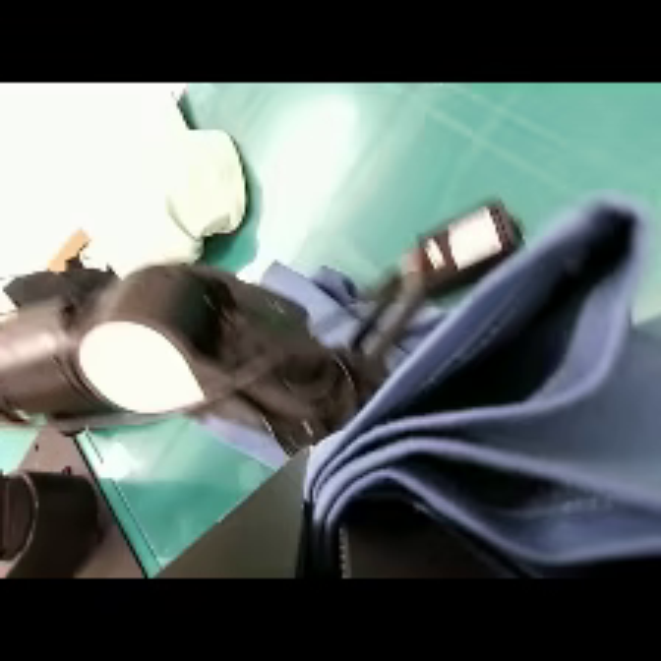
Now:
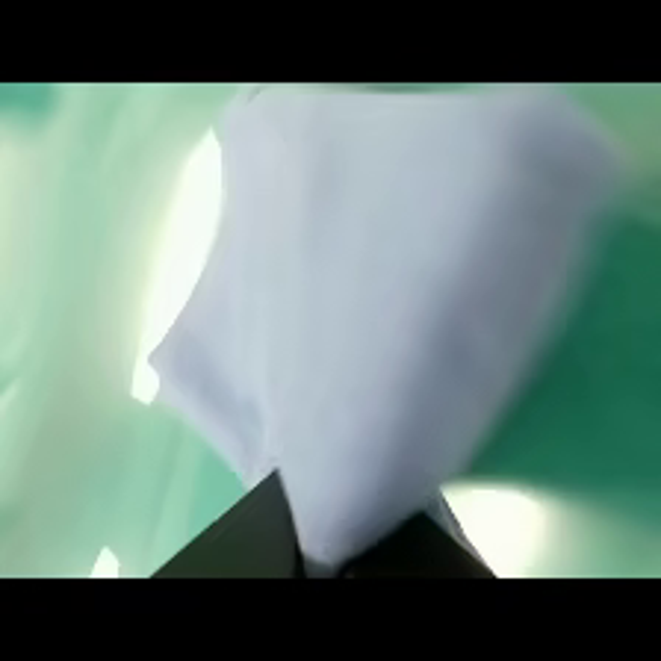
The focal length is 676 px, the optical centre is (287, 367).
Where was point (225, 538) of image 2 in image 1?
on the gripper
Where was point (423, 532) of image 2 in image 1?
on the gripper
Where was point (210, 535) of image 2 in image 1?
on the gripper
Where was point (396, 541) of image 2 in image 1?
on the gripper
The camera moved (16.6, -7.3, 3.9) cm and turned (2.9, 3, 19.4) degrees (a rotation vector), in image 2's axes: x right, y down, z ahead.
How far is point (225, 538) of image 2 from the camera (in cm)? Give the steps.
Match in image 1: it moves with the camera, so can't triangulate
Depth ≈ 11.8 cm
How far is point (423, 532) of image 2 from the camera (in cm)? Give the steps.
Match in image 1: it moves with the camera, so can't triangulate
Depth ≈ 11.9 cm
